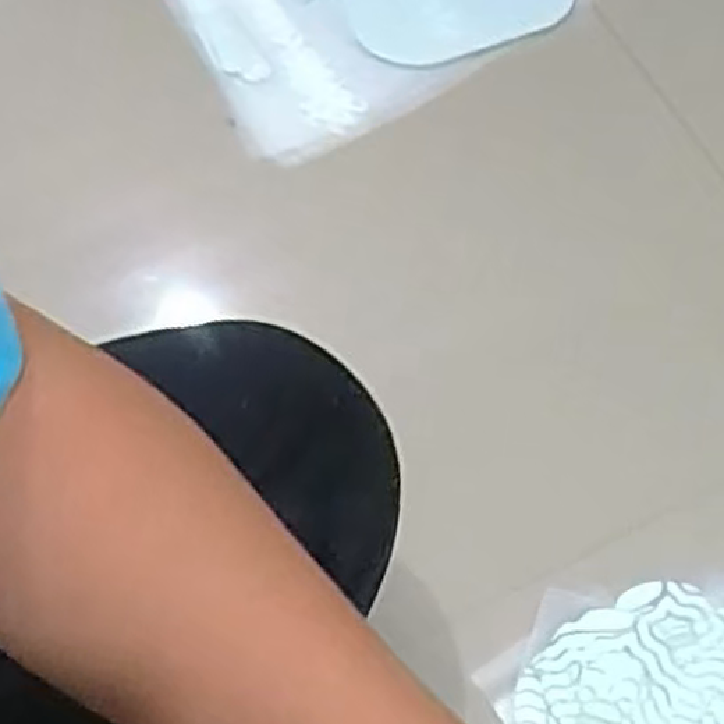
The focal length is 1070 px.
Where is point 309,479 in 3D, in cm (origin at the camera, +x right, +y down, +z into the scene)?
(-2.3, 5.2, 47.1)

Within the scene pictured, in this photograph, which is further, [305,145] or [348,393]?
[305,145]

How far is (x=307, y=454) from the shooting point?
47.1cm

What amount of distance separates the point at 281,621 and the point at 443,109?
1.511 feet

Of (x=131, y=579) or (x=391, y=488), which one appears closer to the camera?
(x=131, y=579)

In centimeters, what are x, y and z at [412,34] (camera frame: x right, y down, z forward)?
(3.5, -20.6, 72.5)

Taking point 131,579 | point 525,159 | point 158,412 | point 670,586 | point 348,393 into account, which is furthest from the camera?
point 525,159

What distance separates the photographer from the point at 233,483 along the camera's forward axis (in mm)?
349

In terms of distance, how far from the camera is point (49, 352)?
1.161ft

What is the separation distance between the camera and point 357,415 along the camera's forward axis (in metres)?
0.464

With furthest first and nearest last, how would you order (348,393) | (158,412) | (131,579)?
1. (348,393)
2. (158,412)
3. (131,579)

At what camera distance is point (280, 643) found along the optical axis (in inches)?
12.35

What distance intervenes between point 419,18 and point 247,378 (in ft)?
1.165

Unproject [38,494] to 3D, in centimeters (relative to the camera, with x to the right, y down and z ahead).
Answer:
(-9.6, 4.1, 32.9)

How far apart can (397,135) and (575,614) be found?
352 millimetres

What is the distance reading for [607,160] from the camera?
663mm

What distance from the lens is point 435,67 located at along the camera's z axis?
2.360 ft

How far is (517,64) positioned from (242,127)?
7.14 inches

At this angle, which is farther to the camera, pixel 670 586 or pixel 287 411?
pixel 670 586

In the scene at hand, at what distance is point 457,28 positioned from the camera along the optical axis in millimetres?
726

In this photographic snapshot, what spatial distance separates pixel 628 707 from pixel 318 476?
19.1 centimetres

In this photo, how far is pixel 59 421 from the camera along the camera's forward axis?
0.339m

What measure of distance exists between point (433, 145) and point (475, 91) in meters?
0.046
